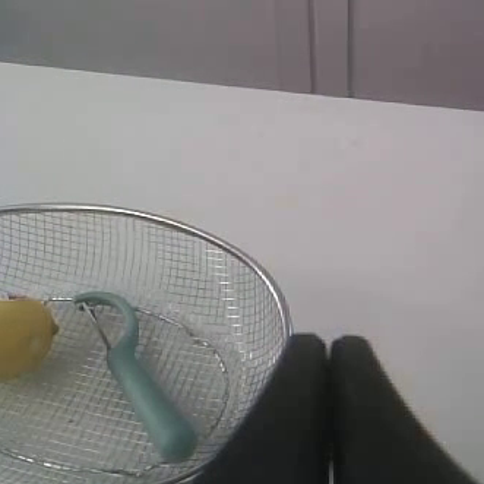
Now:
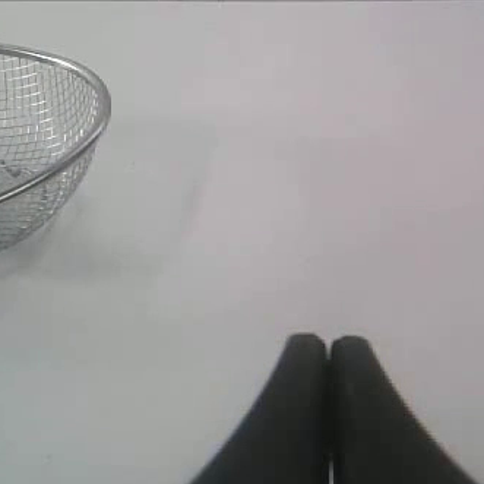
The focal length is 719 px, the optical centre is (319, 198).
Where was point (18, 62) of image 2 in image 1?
[206, 246]
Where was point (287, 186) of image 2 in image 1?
[438, 393]
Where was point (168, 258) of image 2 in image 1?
hidden
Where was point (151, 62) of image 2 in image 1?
[308, 192]
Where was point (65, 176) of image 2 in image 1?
hidden
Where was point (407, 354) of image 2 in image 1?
out of view
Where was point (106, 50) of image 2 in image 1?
[266, 170]
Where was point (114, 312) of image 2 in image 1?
out of view
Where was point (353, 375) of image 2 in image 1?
on the gripper
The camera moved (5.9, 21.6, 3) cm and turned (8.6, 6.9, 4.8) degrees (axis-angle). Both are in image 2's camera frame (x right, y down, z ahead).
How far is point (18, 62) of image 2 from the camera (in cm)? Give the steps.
In image 1: (206, 246)
Lens distortion: small
Corrected for the turn = (206, 246) rotated by (-8.6, -6.9, -4.8) degrees = (121, 373)
Parallax in y = 373 − 62 = 311 px
Pixels from centre = 373 − 198 = 175 px
Depth = (focal length × move down − pixels from centre × move ahead) / parallax = (719 × 21.6 − 175 × 3) / 311 = (15530.4 − 525) / 311 = 15005.4 / 311 = 48.2 cm
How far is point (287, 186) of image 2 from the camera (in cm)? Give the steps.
In image 1: (438, 393)
Lens distortion: small
Corrected for the turn = (438, 393) rotated by (-8.6, -6.9, -4.8) degrees = (375, 503)
Parallax in y = 503 − 186 = 317 px
Pixels from centre = 503 − 198 = 305 px
Depth = (focal length × move down − pixels from centre × move ahead) / parallax = (719 × 21.6 − 305 × 3) / 317 = (15530.4 − 915) / 317 = 14615.4 / 317 = 46.1 cm
